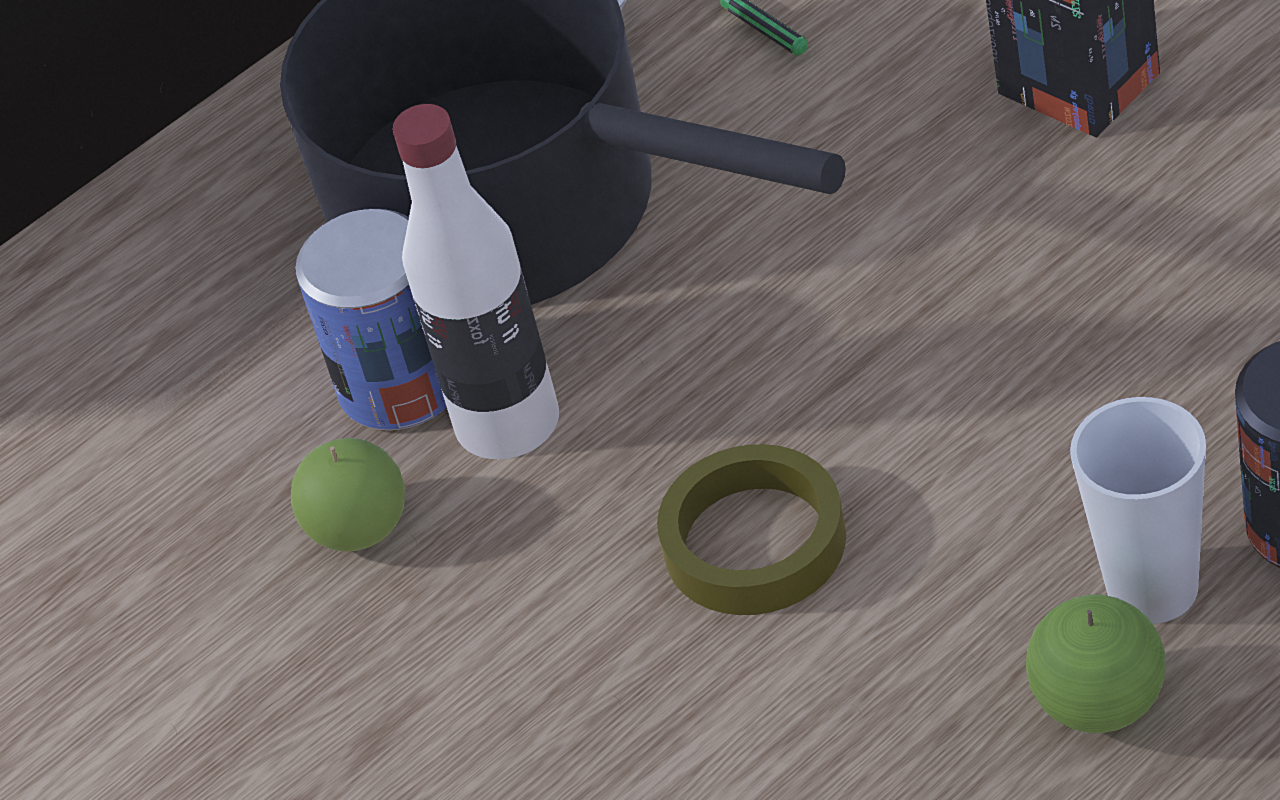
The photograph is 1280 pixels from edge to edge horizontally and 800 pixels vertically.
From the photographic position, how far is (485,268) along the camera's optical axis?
6.565 ft

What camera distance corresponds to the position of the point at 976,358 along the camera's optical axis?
2.09m

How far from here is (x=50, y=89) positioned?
234.4 centimetres

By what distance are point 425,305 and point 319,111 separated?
0.822 feet

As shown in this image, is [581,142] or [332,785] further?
[581,142]

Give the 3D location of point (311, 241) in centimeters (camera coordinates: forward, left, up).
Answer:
(208.4, 18.1, 8.7)

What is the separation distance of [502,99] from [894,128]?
24.3cm

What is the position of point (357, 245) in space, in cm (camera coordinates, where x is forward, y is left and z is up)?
(207.6, 15.5, 8.5)

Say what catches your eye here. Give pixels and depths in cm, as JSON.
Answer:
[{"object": "can", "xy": [369, 320], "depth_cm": 205.9}, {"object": "cup", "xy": [1144, 501], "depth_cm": 186.5}]

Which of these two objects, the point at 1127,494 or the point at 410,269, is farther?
the point at 410,269

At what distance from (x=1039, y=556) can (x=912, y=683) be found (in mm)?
103

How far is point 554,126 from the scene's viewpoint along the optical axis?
2.27 m

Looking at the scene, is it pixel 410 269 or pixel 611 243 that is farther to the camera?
pixel 611 243

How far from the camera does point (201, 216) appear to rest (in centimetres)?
227.4

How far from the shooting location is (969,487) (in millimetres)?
2034

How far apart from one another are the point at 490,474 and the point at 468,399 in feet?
0.17

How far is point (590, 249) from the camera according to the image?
217.3 centimetres

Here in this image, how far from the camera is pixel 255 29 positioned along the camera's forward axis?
2.44 meters
